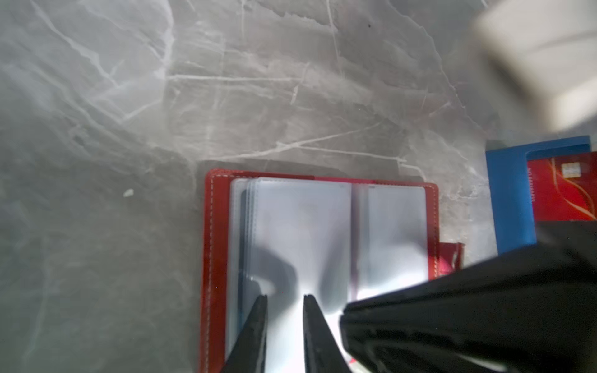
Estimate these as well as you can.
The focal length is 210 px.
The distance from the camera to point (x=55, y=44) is 8.4 centimetres.
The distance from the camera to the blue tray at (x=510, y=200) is 18.0 centimetres.
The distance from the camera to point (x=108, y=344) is 8.4 centimetres.
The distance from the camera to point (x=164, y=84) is 9.8 centimetres.
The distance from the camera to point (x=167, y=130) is 9.7 centimetres.
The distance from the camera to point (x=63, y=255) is 8.1 centimetres.
